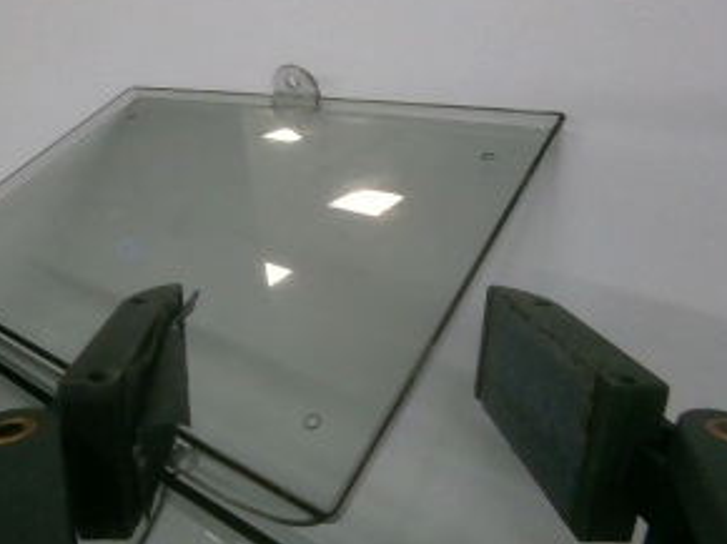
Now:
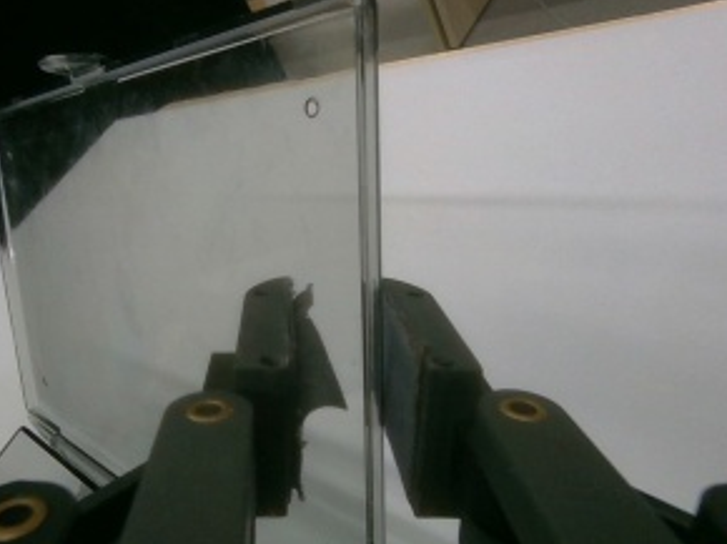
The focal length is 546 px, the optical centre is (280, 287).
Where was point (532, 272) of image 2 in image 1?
[517, 87]
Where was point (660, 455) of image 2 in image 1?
[661, 300]
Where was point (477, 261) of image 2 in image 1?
[449, 77]
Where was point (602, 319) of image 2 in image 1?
[601, 142]
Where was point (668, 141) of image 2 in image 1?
out of view
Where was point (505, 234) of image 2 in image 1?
[485, 42]
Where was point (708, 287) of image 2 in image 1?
out of view
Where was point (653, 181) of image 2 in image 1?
out of view
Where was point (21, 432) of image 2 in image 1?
out of view
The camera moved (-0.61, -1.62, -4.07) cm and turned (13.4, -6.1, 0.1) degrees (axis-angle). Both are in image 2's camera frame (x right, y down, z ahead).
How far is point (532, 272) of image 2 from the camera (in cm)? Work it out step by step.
In image 1: (517, 87)
Lens distortion: small
Without the rotation = (517, 87) rotated by (-13.4, 6.1, -0.1) degrees = (574, 216)
Shift in y = 216 - 272 = -56 px
Pixels from centre = 216 - 287 = -71 px
Depth = (focal length · move down - pixels from centre · move ahead) / shift = (546 · (-1.62) - (-71) · (-4.07)) / (-56) = (-884.52 - 288.97) / (-56) = -1173.49 / (-56) = 21.0 cm
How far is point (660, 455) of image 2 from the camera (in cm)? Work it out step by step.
In image 1: (661, 300)
Lens distortion: small
Without the rotation = (661, 300) rotated by (-13.4, 6.1, -0.1) degrees = (771, 437)
Shift in x = 771 - 660 = 111 px
Pixels from centre = 771 - 280 = 491 px
Depth = (focal length · move right - pixels from centre · move ahead) / shift = (546 · (-0.61) - 491 · (-4.07)) / 111 = (-333.06 - (-1998.37)) / 111 = 1665.31 / 111 = 15.0 cm
